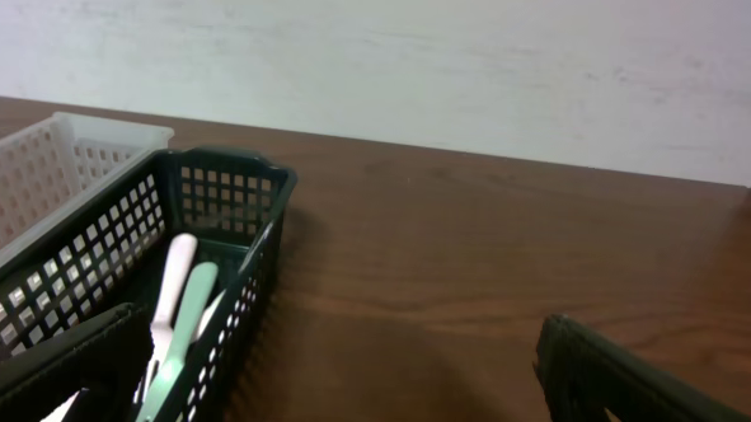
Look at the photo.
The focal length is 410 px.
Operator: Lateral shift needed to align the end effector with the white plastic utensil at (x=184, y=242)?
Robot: Left by 0.145 metres
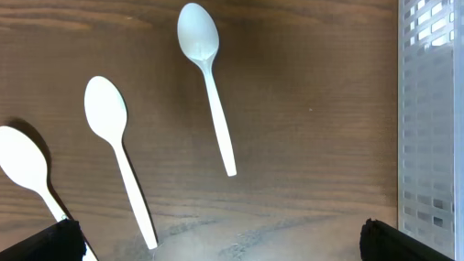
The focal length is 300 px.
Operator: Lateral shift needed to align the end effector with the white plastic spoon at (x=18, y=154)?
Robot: Left by 0.182 metres
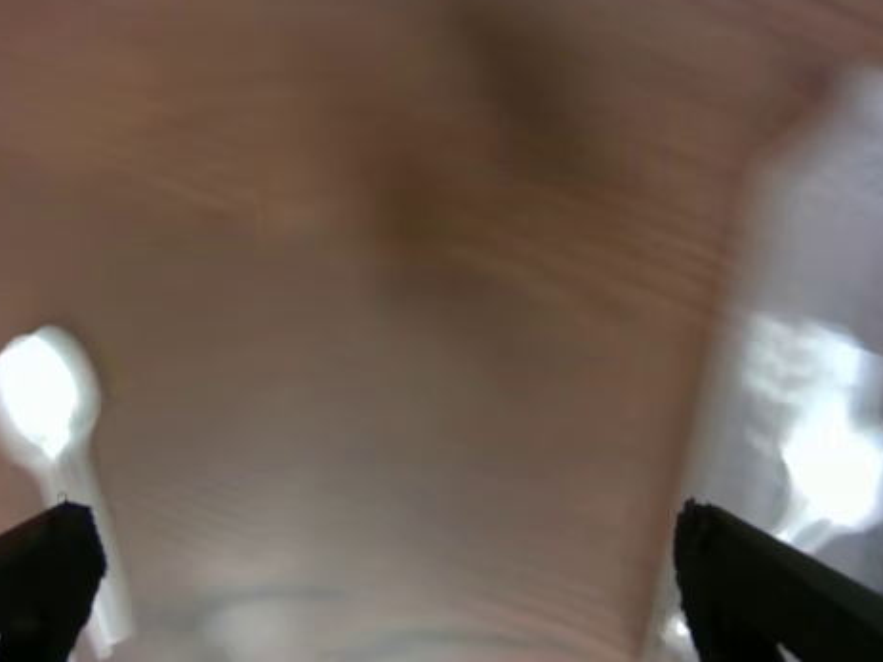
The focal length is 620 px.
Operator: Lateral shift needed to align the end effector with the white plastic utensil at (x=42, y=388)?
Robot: Left by 0.183 metres
